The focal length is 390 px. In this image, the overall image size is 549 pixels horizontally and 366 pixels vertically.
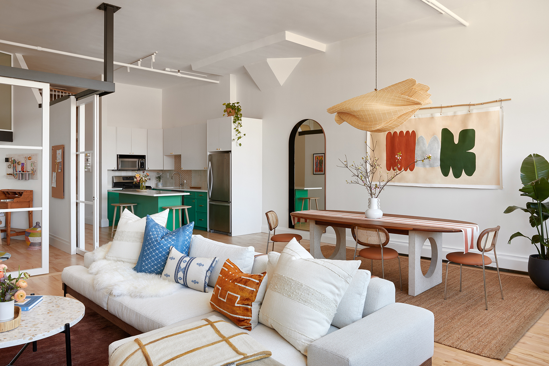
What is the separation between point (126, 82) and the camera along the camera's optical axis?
909cm

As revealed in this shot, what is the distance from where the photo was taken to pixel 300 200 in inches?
298

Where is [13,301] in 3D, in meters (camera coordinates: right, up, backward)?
(-1.50, -0.68, -2.21)

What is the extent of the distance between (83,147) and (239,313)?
4.75 m

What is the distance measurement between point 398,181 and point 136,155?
623cm

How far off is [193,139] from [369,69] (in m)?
4.36

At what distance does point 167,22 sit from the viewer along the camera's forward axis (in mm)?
5434

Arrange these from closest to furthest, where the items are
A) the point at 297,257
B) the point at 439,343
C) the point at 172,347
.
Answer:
the point at 172,347 → the point at 297,257 → the point at 439,343

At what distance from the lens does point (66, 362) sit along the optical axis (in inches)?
101

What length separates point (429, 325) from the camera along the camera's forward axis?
212 centimetres

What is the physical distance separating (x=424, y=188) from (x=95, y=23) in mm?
5239

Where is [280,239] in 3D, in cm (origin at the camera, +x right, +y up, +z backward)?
(8, -74, -502)

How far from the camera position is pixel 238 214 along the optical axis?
7.55m

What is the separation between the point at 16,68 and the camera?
174 inches

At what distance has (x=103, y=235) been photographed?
24.9 feet

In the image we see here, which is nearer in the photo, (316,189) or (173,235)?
(173,235)

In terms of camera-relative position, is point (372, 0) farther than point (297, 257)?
Yes

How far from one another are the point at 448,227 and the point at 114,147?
7.49 meters

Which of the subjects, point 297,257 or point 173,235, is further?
point 173,235

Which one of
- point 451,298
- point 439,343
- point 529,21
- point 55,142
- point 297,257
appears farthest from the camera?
point 55,142

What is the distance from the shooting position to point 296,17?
5.29 metres

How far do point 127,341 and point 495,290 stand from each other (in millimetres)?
3768

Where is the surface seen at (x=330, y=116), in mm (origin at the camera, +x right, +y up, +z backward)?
(938, 1130, -6523)
